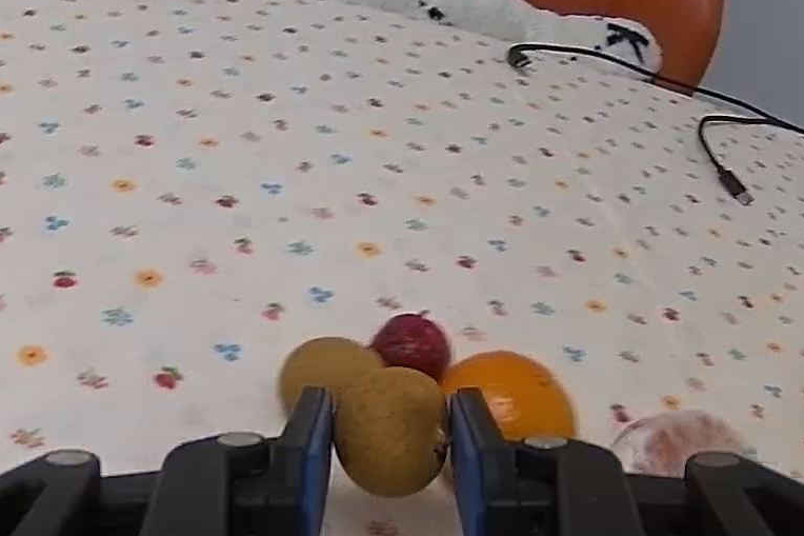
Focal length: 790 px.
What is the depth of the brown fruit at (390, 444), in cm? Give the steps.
Actual size: about 2.5 cm
Edges: (390, 368), (390, 496)
Size in pixels = 496 - 368 = 128 px
Distance = focal length * actual size / size in pixels = 790 * 2.5 / 128 = 15.4 cm
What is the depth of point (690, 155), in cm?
45.6
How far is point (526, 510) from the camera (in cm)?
10.1
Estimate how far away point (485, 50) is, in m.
0.486
